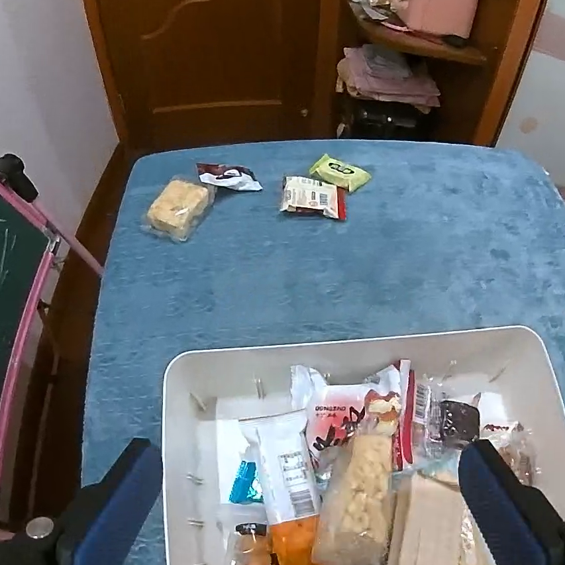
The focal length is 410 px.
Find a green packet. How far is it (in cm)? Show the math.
Location: (332, 171)
Endpoints: (314, 162), (364, 184)
Size in the image = sqrt((364 - 314)**2 + (184 - 162)**2) = 55 px
Actual size ~ 7.3 cm
Depth = focal length * actual size / size in the image = 410 * 7.3 / 55 = 54.4 cm
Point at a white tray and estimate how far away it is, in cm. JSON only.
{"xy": [509, 361], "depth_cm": 35.8}
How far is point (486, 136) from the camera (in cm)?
90.3
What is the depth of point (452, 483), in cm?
29.9
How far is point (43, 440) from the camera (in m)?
0.972
